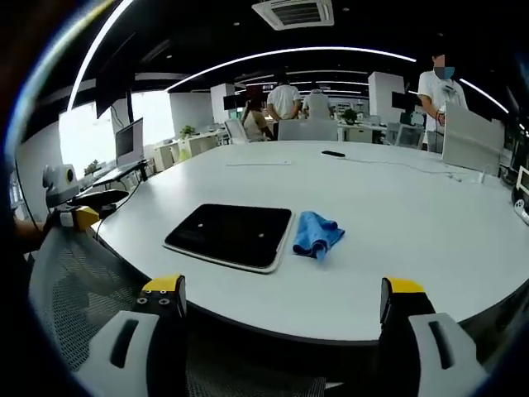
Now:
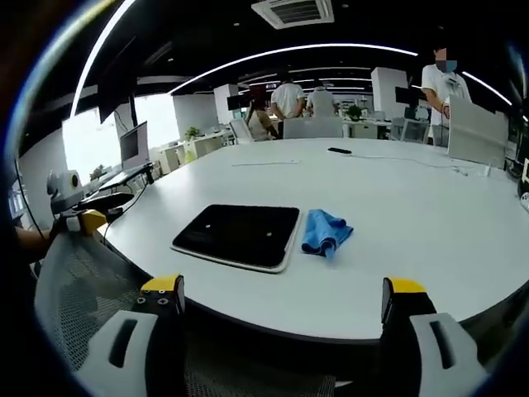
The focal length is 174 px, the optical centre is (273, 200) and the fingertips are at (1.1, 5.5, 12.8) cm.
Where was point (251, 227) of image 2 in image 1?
[243, 228]
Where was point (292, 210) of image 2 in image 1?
[284, 211]
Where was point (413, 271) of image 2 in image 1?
[407, 273]
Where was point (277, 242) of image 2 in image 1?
[269, 243]
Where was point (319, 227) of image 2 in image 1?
[310, 229]
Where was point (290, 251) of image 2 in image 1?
[281, 251]
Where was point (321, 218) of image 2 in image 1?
[312, 221]
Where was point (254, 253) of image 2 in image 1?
[246, 253]
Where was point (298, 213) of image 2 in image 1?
[290, 215]
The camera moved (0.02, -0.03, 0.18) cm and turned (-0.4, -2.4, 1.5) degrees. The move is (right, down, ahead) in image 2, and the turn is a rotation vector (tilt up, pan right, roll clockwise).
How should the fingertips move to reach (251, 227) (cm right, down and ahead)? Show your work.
In image 1: (243, 228)
Lens distortion: small
Corrected for the turn = (243, 228) rotated by (0.4, 2.4, -1.5) degrees = (251, 227)
Parallax in x = 251 - 251 = 0 px, too small to triangulate
Depth by eye ≈ 31.0 cm
Right of the camera = (x - centre x) * depth / focal length = (251 - 273) * 31.0 / 174 = -3.9 cm
Down from the camera = (y - centre y) * depth / focal length = (227 - 200) * 31.0 / 174 = 4.8 cm
Offset = (right, down, depth) - fingertips = (-3.9, 4.8, 31.0) - (1.1, 5.5, 12.8) = (-5.0, -0.7, 18.2) cm
Between the fingers? no
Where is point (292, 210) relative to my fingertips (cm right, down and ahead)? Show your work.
In image 1: (284, 211)
Lens distortion: small
Corrected for the turn = (284, 211) rotated by (0.4, 2.4, -1.5) degrees = (292, 209)
Parallax in y = 209 - 210 = -1 px, too small to triangulate
Depth by eye ≈ 33.7 cm
Right of the camera = (x - centre x) * depth / focal length = (292 - 273) * 33.7 / 174 = 3.7 cm
Down from the camera = (y - centre y) * depth / focal length = (210 - 200) * 33.7 / 174 = 1.9 cm
Offset = (right, down, depth) - fingertips = (3.7, 1.9, 33.7) - (1.1, 5.5, 12.8) = (2.6, -3.6, 20.9) cm
Between the fingers? no
